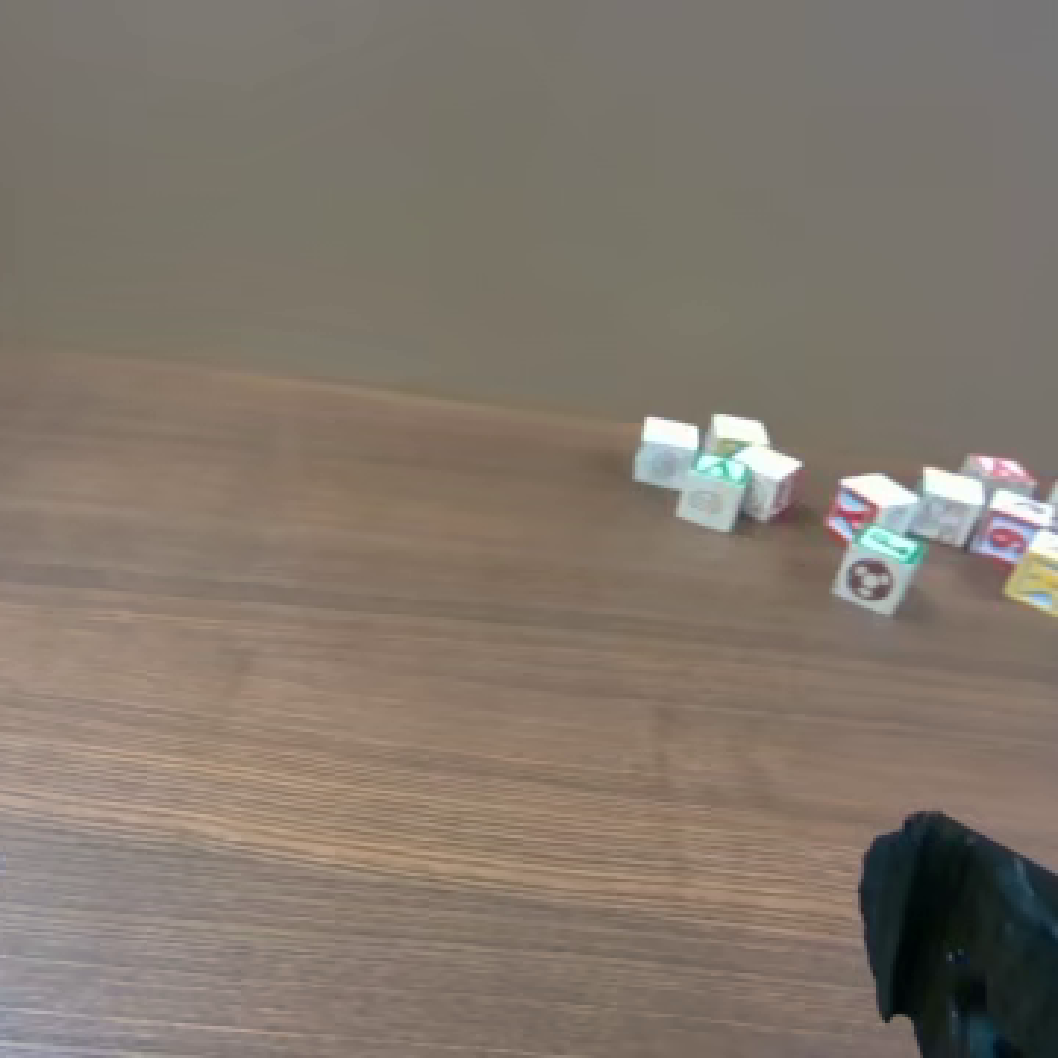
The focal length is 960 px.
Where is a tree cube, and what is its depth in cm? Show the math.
Pixel: (877, 501)
Endpoints: (829, 514), (916, 496)
Span in the image = √((916 - 829)² + (514 - 496)²) = 89 px
Physical span ≈ 4.4 cm
Distance = focal length · physical span / span in the image = 960 · 4.4 / 89 = 47.5 cm
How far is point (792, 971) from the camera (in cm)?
28.7
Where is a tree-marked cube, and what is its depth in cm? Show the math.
Pixel: (718, 474)
Endpoints: (701, 525), (724, 459)
Span in the image = √((724 - 701)² + (525 - 459)²) = 70 px
Physical span ≈ 3.8 cm
Distance = focal length · physical span / span in the image = 960 · 3.8 / 70 = 52.1 cm
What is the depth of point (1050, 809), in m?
0.360
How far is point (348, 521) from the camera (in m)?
0.475
